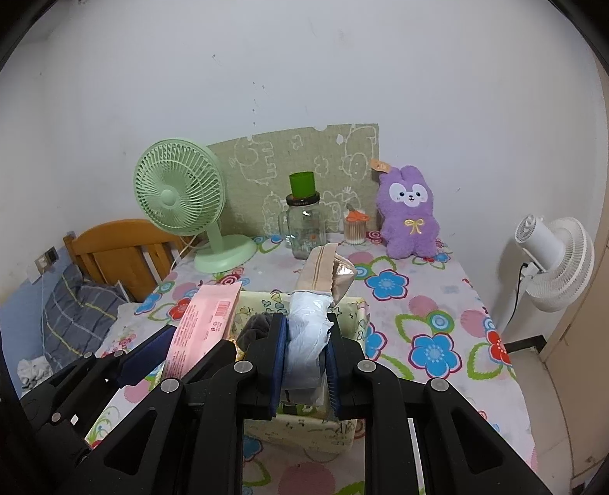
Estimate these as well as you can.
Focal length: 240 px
Prompt: The point at (396,218) from the point at (130,245), distance (centimeters)?
Response: Around 90.3 cm, point to point.

Prompt: So how far away from us is the pink packet in this picture (centimeters)?
Response: Close to 14.0 cm.

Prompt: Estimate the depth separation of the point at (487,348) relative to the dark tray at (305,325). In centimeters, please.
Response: This photo doesn't show any dark tray.

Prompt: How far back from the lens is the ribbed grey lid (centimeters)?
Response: I can't tell, because I don't see any ribbed grey lid.

